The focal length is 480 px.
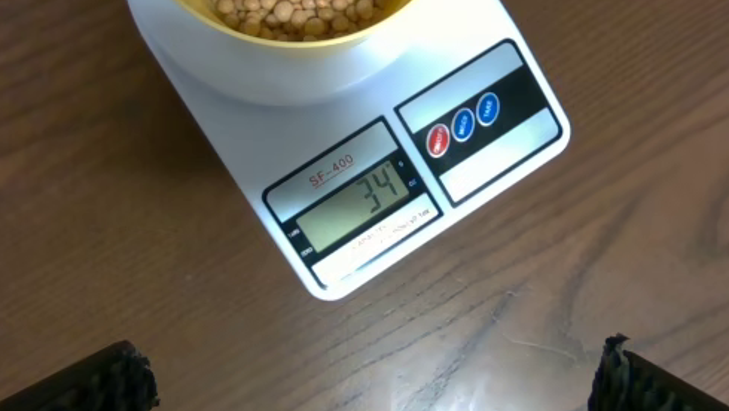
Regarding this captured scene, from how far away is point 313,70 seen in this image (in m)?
0.200

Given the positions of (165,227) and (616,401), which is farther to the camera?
(165,227)

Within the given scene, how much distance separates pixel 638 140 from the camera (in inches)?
10.01

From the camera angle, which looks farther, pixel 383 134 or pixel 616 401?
pixel 383 134

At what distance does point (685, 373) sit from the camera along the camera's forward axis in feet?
0.827

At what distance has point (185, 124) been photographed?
242 mm

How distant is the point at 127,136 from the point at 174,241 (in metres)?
0.057

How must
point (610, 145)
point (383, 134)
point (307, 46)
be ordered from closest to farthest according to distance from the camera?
1. point (307, 46)
2. point (383, 134)
3. point (610, 145)

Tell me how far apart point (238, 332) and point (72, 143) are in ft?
0.405

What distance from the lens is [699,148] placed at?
25.6 centimetres

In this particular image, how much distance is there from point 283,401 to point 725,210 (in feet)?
0.837

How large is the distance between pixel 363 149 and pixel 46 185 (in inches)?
6.13

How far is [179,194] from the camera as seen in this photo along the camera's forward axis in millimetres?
240

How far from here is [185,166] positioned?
9.49 inches

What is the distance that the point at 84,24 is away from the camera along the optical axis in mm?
241

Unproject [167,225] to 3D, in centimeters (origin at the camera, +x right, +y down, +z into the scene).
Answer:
(-9.7, 1.0, 23.9)

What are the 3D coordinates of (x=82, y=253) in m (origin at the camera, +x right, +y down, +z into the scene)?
(-0.137, 0.024, 0.237)

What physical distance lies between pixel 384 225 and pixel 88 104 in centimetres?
15.7

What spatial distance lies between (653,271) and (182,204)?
9.74 inches

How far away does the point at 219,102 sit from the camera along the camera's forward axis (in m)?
0.219

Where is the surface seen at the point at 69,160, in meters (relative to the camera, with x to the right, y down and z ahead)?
(-0.144, -0.022, 0.238)

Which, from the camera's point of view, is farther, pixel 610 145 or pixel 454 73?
pixel 610 145

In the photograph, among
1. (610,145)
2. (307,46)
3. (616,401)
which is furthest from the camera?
(610,145)
